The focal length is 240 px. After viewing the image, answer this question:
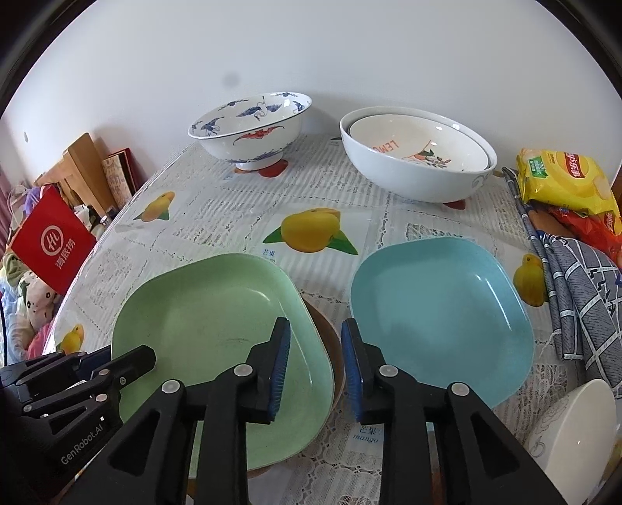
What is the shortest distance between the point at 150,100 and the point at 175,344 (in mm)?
583

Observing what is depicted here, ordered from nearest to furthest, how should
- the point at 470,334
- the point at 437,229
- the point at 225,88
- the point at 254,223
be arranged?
1. the point at 470,334
2. the point at 437,229
3. the point at 254,223
4. the point at 225,88

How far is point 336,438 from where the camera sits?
12.9cm

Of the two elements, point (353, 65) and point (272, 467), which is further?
point (353, 65)

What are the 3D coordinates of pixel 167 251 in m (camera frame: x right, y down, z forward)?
(-0.171, -0.016, 0.238)

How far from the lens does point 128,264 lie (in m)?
0.23

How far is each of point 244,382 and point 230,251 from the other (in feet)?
0.58

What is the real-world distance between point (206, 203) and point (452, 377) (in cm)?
32.3

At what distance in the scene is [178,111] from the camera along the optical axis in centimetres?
39.0

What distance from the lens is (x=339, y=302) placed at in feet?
0.62

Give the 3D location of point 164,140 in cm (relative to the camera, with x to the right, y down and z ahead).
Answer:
(-38.5, -31.8, 45.8)

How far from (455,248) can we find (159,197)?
398 mm

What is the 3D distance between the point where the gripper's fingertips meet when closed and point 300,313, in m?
0.02

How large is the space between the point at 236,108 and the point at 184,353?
1.235 ft

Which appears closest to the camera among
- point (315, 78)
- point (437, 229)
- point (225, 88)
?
point (437, 229)

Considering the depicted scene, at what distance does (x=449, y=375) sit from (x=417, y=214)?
164 millimetres

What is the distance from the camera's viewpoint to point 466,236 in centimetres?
21.2

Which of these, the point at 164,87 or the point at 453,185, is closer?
the point at 453,185

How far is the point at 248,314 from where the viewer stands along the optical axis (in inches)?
6.65

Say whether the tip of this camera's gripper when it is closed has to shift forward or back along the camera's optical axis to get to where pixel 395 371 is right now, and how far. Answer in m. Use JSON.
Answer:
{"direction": "back", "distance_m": 0.054}

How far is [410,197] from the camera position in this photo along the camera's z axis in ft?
0.76

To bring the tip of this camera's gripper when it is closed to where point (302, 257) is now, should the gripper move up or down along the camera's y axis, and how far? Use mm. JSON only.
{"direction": "up", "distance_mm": 44}

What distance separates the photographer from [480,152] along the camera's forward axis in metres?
0.23

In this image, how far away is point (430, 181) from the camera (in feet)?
0.63

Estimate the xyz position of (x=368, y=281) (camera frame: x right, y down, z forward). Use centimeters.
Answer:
(4.0, 1.3, 17.8)

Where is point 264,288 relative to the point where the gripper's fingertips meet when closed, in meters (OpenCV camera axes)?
(-0.039, -0.019, 0.044)
